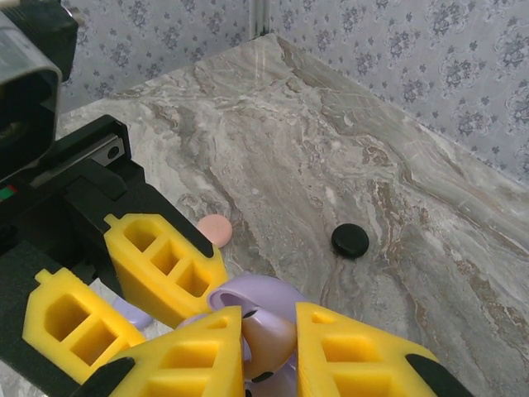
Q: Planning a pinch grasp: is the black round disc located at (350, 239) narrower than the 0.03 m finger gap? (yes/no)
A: No
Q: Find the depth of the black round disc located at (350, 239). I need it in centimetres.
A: 42.2 cm
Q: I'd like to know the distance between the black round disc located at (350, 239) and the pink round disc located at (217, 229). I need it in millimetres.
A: 174 mm
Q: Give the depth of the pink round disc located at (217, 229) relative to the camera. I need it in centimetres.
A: 42.5 cm
